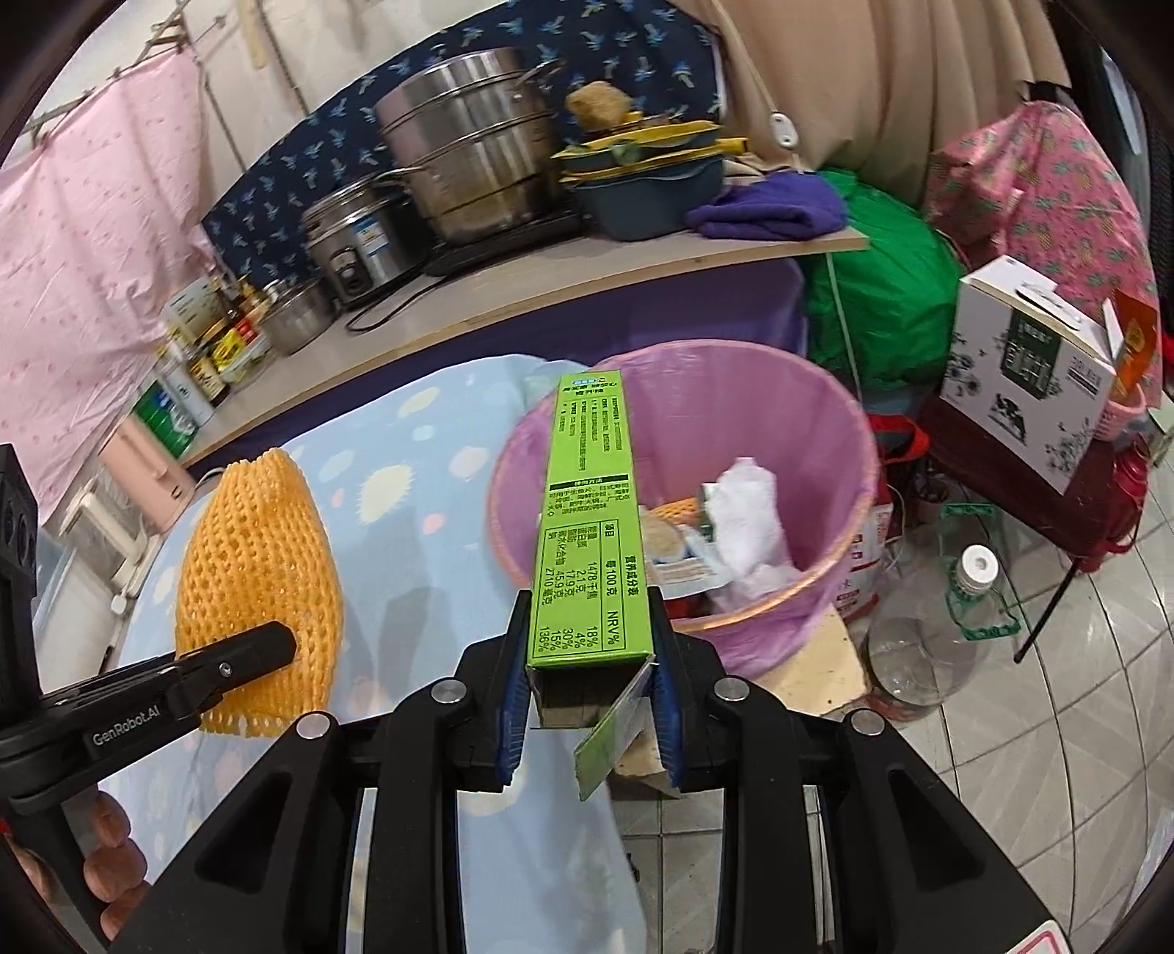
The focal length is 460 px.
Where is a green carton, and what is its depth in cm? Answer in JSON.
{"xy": [588, 647], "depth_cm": 9.3}
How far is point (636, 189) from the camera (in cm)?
46.9
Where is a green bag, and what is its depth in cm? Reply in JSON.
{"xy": [899, 289], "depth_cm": 49.6}
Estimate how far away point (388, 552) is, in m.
0.322
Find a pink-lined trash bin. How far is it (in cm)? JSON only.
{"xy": [706, 405], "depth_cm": 36.4}
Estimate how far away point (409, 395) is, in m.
0.493
